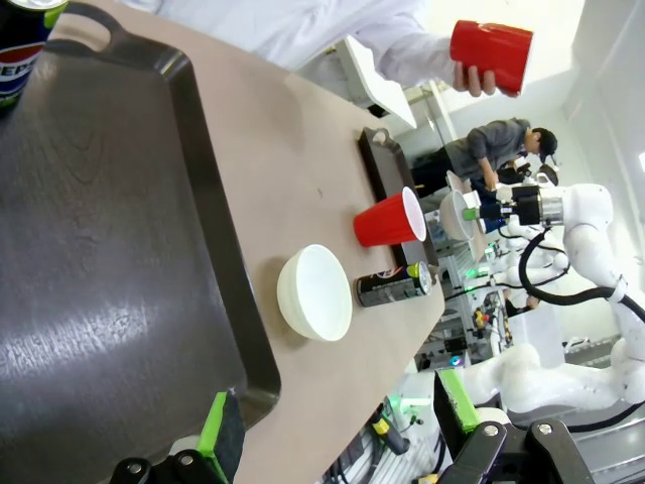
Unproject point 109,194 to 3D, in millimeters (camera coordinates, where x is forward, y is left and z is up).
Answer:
(267, 169, 46)

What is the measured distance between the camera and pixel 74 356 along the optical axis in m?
0.209

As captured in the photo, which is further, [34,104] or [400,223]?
[400,223]

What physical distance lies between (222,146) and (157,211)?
132mm

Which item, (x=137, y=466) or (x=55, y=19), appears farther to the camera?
(x=55, y=19)

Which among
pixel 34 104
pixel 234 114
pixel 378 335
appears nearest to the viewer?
pixel 34 104

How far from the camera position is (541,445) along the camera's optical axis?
0.238 feet

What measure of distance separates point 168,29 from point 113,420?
43.1cm

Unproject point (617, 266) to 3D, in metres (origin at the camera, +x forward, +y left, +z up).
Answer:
(0.558, -0.613, -0.034)

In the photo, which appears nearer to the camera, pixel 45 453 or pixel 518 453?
pixel 518 453

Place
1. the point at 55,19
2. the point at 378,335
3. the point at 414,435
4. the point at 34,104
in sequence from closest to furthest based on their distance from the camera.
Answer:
the point at 55,19 < the point at 34,104 < the point at 378,335 < the point at 414,435

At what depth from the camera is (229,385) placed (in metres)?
0.331

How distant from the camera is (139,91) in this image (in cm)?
31.3

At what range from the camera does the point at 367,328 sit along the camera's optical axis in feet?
1.870

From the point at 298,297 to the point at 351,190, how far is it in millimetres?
342

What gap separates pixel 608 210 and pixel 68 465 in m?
0.906

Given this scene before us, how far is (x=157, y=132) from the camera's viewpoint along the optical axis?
0.327m

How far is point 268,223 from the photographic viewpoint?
0.445m

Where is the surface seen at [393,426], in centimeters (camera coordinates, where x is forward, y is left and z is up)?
(77.5, -18.5, -41.1)

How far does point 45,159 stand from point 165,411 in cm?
22.1

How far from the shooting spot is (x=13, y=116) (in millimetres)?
193

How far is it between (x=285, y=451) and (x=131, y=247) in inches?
10.30

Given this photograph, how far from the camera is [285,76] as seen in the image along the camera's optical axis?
59.6 cm
